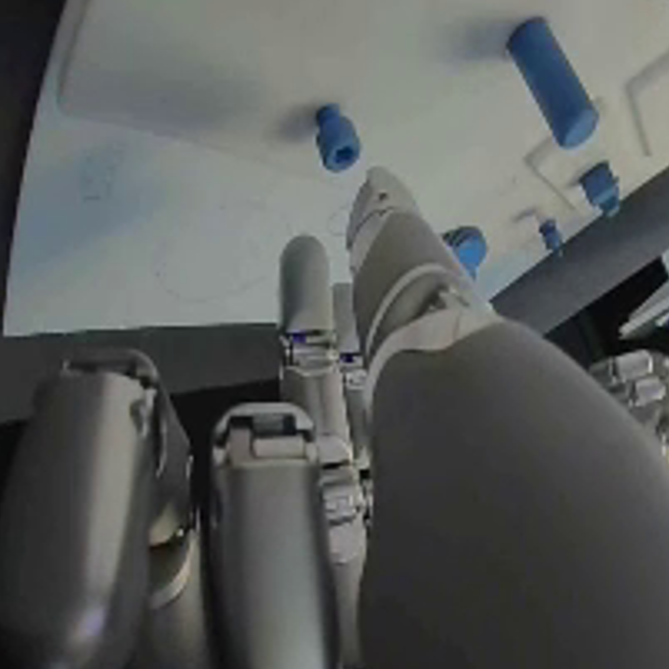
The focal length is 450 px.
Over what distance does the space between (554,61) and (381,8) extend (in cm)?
5.9

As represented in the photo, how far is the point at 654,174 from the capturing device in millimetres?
308

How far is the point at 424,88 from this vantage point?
0.543 ft

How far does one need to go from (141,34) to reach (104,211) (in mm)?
70

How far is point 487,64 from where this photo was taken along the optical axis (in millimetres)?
163

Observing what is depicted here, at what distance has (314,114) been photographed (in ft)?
0.523

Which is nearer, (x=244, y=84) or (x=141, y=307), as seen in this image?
(x=244, y=84)

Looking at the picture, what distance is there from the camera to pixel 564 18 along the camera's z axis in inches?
5.84

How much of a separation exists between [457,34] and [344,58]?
4.2 cm

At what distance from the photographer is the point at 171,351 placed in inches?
11.01

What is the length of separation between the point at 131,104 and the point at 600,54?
19.3 cm

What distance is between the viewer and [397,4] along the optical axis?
13.1 cm

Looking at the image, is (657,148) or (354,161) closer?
(354,161)

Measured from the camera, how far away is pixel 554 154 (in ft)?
0.743

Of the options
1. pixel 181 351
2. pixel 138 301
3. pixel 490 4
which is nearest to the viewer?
pixel 490 4

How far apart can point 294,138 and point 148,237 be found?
7.2 cm

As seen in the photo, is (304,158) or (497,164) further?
(497,164)

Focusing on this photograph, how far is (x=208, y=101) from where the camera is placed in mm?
138

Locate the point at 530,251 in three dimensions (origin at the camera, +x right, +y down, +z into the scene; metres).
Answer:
(0.166, -0.061, 0.360)

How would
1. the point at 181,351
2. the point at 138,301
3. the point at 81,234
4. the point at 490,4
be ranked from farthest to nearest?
the point at 181,351
the point at 138,301
the point at 81,234
the point at 490,4

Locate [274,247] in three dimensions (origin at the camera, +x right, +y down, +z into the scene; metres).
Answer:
(-0.030, -0.034, 0.228)

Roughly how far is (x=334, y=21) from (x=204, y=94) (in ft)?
0.142

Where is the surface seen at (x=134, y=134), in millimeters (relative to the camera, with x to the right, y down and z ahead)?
(-70, -54, 147)
